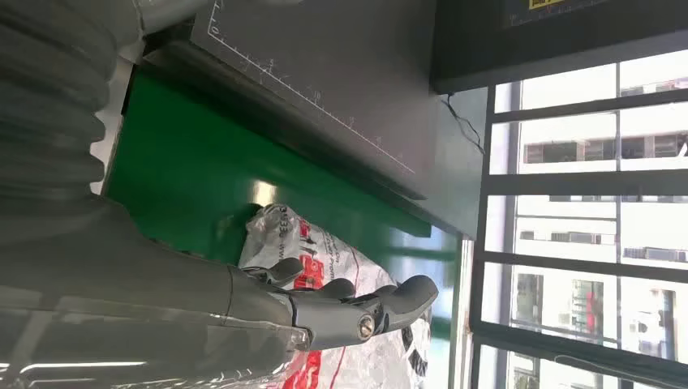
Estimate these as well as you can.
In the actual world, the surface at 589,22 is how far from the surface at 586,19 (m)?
0.004m
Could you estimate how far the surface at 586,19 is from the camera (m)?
0.364m
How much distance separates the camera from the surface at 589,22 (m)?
0.362m
